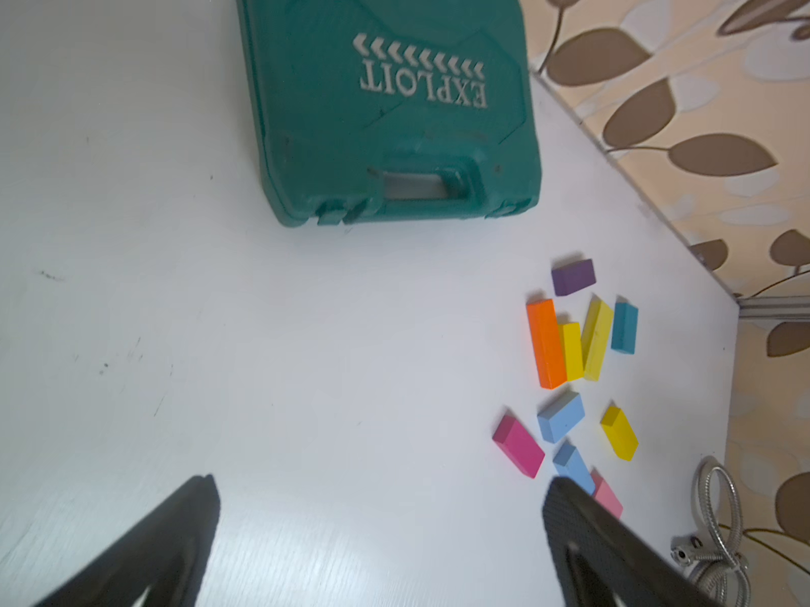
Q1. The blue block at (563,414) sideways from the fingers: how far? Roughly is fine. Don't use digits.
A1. right: twenty centimetres

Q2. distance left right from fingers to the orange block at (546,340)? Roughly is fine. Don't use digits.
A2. right: eighteen centimetres

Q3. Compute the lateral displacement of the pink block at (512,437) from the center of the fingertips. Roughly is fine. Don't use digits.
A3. right: thirteen centimetres

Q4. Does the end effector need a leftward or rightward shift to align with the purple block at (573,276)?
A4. right

